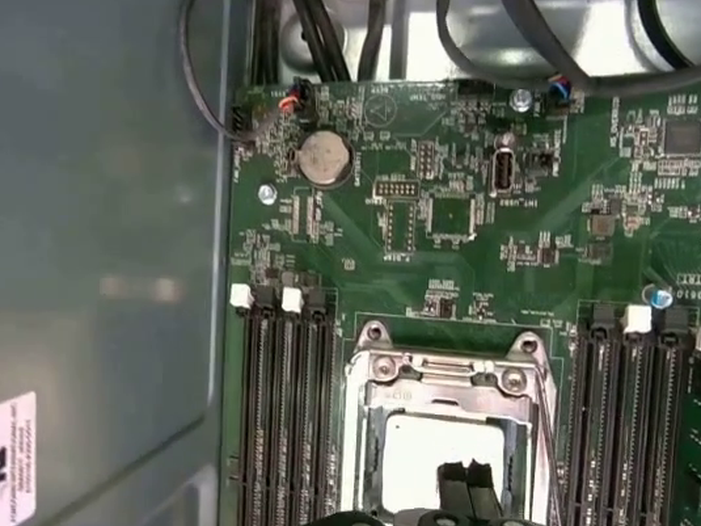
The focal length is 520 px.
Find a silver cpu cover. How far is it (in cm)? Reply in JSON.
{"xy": [423, 411], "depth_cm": 18.7}
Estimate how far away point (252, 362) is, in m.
0.205
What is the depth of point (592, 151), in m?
0.176
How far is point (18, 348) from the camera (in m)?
0.112
